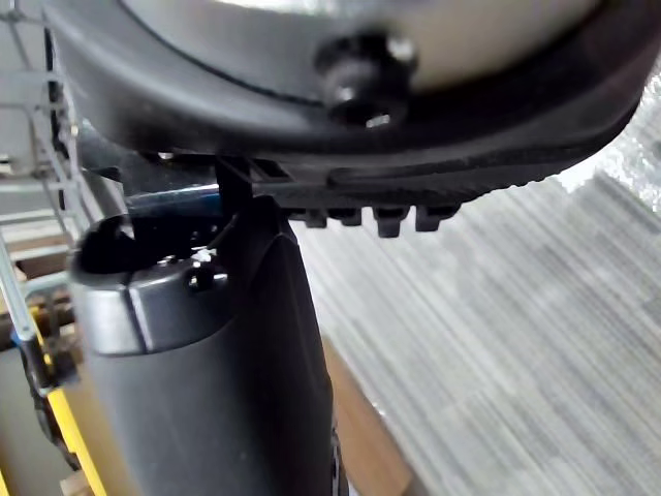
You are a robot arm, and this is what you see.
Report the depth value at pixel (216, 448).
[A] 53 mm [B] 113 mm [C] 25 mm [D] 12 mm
[A] 53 mm
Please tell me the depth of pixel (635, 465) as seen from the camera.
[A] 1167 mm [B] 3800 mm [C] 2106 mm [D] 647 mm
[D] 647 mm
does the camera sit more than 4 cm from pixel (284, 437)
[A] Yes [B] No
[A] Yes
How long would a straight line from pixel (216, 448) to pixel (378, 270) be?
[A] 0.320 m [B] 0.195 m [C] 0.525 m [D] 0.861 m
[D] 0.861 m
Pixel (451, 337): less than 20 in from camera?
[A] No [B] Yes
[A] No
